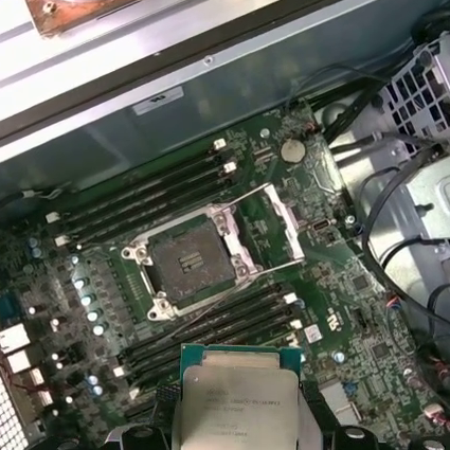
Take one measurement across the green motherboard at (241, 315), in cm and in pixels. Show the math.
True size ≈ 27.2 cm
Edge pixels: (59, 389), (363, 267)
Apparent size = sqrt((363 - 59)^2 + (389 - 267)^2) = 328 px
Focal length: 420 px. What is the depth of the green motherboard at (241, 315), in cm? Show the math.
Distance from the camera = focal length * true size / apparent size = 420 * 27.2 / 328 = 34.8 cm
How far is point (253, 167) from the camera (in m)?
0.351
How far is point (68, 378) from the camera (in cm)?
33.6
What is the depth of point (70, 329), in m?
0.349
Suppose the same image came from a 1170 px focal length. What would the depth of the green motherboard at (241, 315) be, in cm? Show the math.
Distance from the camera = focal length * true size / apparent size = 1170 * 27.2 / 328 = 97.0 cm
